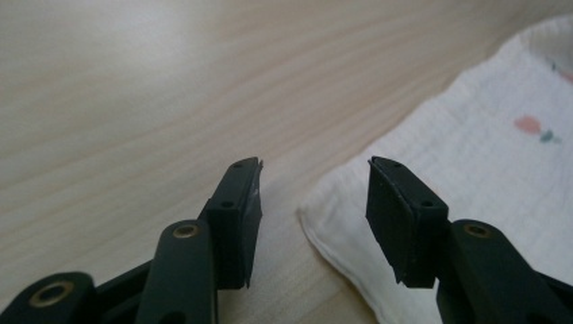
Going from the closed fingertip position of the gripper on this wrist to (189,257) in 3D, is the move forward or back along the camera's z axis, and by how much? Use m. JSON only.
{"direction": "back", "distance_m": 0.055}

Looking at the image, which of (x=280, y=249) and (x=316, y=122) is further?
(x=316, y=122)

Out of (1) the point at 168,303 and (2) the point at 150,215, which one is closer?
(1) the point at 168,303

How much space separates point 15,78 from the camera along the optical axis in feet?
0.432

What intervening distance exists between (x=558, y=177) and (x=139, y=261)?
0.229 m

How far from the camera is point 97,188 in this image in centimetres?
11.4

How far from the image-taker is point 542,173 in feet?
0.570

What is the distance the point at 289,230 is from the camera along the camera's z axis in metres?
0.122

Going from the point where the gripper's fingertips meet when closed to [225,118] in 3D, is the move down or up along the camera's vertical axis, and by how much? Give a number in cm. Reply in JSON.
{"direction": "up", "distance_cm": 2.8}

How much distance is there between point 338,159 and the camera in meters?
0.147

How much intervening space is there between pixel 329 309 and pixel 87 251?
9.0cm

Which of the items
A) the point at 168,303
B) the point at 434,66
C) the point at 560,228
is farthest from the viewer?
the point at 434,66

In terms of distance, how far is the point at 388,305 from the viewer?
0.115 m

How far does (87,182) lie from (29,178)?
2.0cm

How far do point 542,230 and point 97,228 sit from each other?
0.208 metres

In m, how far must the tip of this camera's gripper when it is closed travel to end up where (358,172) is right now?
0.041

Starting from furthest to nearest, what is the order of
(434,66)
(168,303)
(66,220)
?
(434,66) → (66,220) → (168,303)

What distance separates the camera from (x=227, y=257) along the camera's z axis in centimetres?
7.1

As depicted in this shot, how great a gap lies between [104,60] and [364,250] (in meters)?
0.156

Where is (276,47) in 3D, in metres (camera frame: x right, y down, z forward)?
(-0.005, -0.071, 0.181)

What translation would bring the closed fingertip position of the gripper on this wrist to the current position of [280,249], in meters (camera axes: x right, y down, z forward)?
(-0.013, 0.029, 0.005)

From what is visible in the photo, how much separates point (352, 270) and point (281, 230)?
33 millimetres

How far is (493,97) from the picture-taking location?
204 millimetres

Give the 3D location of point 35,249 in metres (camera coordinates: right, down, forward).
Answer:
(-0.085, 0.030, 0.099)

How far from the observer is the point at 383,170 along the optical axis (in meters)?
0.087

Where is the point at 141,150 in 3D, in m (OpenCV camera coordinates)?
(-0.062, -0.005, 0.126)
